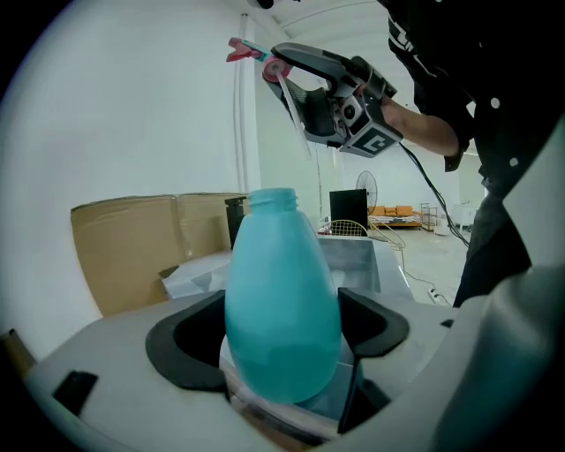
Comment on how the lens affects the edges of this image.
The wide-angle lens bends the view and leaves the corners dark.
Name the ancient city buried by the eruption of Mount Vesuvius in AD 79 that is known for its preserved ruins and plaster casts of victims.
Pompeii
Depth estimate for the bottle at (282, 300), please. Roughly is fine. Reply in plain English.
Close to 7 centimetres.
farther from camera: the spot at (244, 298) than the spot at (232, 191)? (yes/no)
no
Could you estimate how far the spot at (253, 267) is from the camera? Roughly is fine. Reply in plain English.
Close to 7 centimetres.
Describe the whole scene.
A hand-held gripper's black jaws are around an open container in the foreground, while a person in dark clothing holds another gripper device with a spray nozzle above it. Behind them are a cardboard box, a pale wall and a bright room with a standing fan.
Report the depth value at the spot at (334, 232). Roughly is fine. Reply in plain English.
The depth is 146 centimetres.
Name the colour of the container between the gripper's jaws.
Turquoise blue
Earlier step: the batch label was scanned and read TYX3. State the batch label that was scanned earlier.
TYX3
